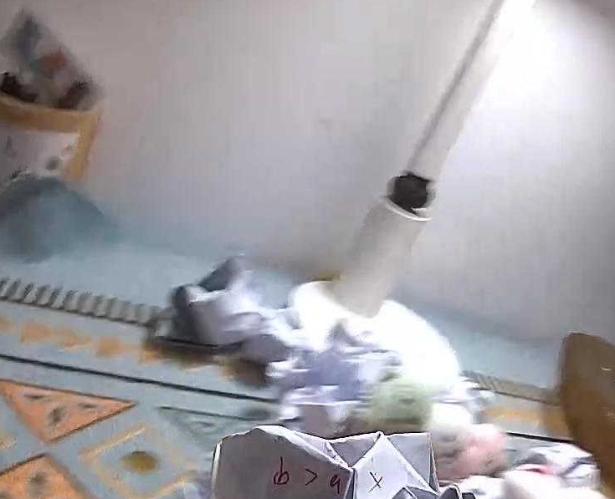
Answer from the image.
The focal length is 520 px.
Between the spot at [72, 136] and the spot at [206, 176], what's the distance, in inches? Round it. Estimated: 5 in.
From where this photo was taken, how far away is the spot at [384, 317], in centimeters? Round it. Roughly 47 cm.
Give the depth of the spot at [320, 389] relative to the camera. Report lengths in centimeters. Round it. Approximately 28 cm.
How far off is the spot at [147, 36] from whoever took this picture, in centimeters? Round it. 39 cm, roughly.
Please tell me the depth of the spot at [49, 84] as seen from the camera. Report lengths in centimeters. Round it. Estimated at 34 cm.
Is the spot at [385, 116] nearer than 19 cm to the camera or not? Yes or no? No
